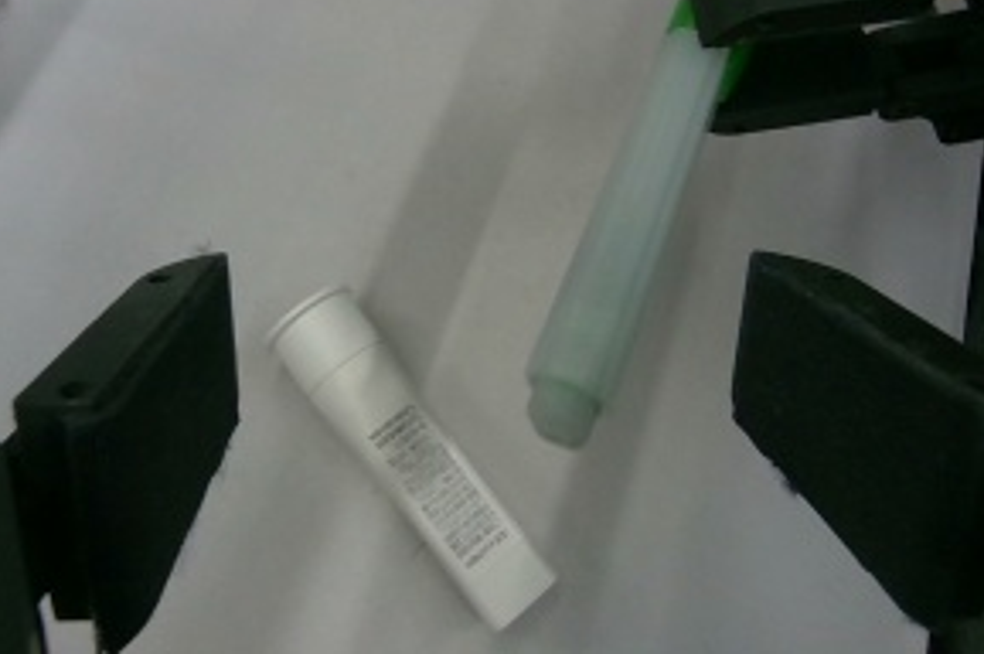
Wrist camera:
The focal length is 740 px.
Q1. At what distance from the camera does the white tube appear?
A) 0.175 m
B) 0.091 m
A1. A)

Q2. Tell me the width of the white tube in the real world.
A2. 0.019 m

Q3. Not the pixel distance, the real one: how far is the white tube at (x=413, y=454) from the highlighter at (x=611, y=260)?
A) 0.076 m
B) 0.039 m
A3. A)

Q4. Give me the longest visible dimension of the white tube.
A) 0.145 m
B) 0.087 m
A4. B)

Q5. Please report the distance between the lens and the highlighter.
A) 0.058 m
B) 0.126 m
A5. B)

